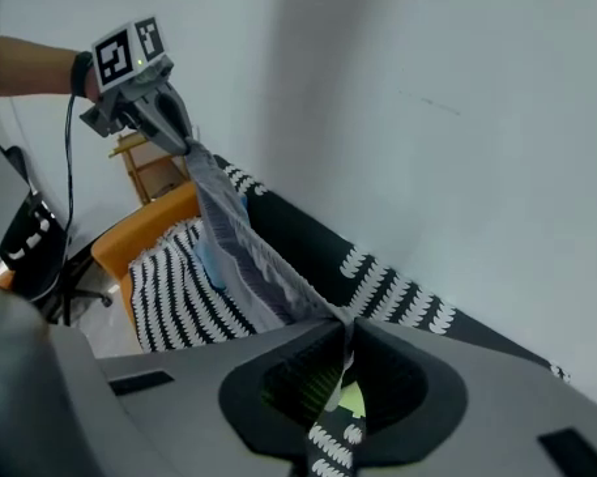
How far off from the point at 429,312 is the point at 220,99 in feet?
3.259

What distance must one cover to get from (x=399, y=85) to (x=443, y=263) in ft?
1.299

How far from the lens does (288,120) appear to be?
1.581ft

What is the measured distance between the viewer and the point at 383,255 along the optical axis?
505 millimetres

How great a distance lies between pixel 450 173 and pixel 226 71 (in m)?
0.744

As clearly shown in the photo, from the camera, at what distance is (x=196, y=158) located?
0.235 m

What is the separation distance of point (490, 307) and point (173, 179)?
4.897 feet

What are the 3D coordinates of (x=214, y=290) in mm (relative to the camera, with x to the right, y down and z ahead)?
(-319, 198, 750)

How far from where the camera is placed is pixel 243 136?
2.164 ft

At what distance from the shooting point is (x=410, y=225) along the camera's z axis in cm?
39.8

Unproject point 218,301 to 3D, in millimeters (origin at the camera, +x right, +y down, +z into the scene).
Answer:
(-296, 230, 724)

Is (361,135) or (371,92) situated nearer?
(371,92)

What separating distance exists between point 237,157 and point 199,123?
360mm

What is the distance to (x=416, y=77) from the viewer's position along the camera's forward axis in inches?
8.78

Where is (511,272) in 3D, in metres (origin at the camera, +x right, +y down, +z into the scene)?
(0.435, 0.086, 0.268)

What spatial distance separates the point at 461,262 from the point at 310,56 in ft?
1.868

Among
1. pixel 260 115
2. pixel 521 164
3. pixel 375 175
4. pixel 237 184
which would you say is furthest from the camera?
pixel 237 184

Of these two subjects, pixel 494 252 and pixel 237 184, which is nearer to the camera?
pixel 494 252

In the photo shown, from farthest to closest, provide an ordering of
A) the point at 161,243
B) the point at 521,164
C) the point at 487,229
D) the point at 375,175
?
the point at 161,243 > the point at 375,175 > the point at 487,229 > the point at 521,164

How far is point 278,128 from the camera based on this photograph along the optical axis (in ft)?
1.708

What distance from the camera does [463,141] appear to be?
0.229 m

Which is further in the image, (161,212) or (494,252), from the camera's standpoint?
(161,212)

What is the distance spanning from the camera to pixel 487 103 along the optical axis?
0.550ft
